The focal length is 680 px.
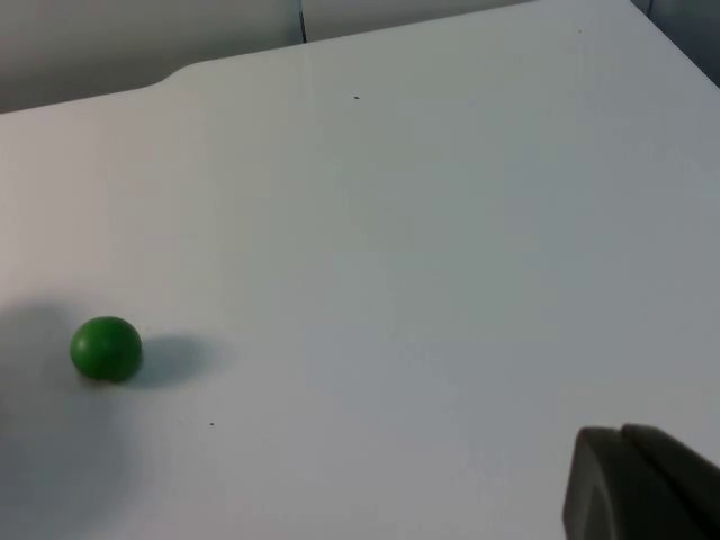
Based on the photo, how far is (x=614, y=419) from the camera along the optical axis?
42.5 centimetres

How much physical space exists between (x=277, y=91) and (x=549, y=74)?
26.7 centimetres

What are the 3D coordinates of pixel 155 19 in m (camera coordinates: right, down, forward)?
(-0.214, -0.286, 0.731)

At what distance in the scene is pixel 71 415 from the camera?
0.46m

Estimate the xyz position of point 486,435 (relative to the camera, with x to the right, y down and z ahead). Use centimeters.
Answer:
(7.9, 9.0, 42.4)

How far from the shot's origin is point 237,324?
0.50m

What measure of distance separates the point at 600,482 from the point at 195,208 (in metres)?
0.52

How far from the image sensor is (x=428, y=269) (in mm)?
517

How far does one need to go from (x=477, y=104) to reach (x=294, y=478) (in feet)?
1.32

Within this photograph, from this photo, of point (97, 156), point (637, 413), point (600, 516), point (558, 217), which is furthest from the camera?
point (97, 156)

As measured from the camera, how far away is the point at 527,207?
21.75 inches

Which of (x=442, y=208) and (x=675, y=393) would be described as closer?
(x=675, y=393)

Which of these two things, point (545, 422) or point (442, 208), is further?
point (442, 208)

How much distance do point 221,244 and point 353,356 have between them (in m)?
0.16

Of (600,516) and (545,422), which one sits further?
(545,422)

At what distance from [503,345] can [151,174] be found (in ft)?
1.15

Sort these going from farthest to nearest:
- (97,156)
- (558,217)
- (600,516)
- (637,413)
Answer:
(97,156) > (558,217) > (637,413) > (600,516)

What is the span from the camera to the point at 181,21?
739mm

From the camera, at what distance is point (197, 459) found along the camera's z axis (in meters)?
0.43

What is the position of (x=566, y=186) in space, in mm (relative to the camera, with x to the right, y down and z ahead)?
(170, -85, 565)

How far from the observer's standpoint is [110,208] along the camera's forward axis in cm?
59.1

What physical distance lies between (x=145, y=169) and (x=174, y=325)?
19.2 cm

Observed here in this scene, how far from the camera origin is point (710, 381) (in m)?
0.44
